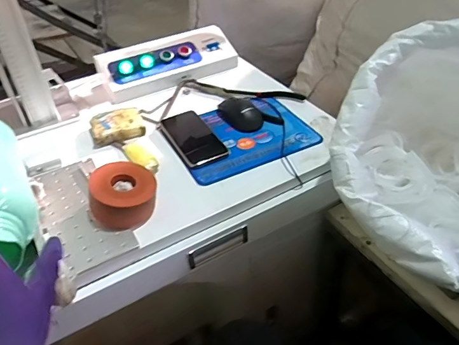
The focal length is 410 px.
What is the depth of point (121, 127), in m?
0.799
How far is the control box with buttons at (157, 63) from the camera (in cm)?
97.5
